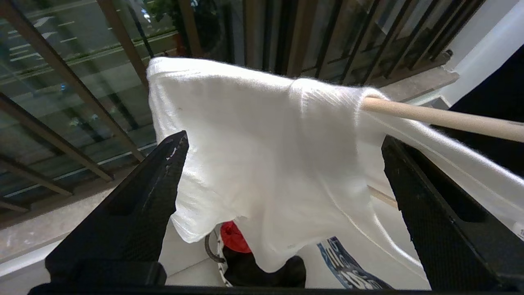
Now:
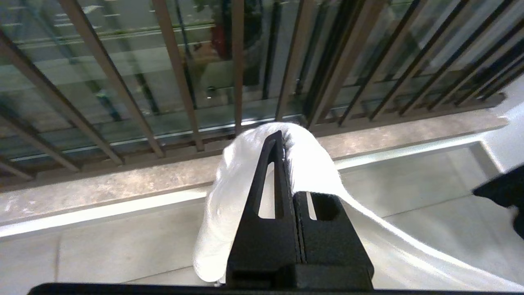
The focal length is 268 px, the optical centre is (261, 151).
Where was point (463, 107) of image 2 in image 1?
[416, 70]
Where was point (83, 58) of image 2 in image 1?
[56, 87]
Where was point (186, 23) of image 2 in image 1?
[148, 34]
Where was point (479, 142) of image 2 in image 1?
[439, 99]
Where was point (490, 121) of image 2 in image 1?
[443, 77]
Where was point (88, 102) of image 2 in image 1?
[69, 128]
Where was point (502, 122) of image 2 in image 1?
[455, 76]
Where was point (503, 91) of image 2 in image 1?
[448, 48]
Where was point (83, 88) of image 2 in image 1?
[62, 117]
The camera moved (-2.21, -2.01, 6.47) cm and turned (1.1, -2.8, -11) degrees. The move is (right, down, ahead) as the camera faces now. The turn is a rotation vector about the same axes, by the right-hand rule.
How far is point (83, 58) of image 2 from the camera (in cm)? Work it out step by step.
Match in image 1: (56, 87)
Lens distortion: small
Corrected for the turn = (56, 87) rotated by (-1.1, 2.8, 11) degrees = (92, 59)
Disparity in x = 92 − 83 = 9 px, too small to triangulate
Depth by eye ≈ 53.4 cm
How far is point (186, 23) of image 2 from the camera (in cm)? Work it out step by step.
Match in image 1: (148, 34)
Lens distortion: small
Corrected for the turn = (148, 34) rotated by (-1.1, 2.8, 11) degrees = (187, 24)
Disparity in x = 187 − 186 = 1 px, too small to triangulate
Depth by eye ≈ 51.7 cm
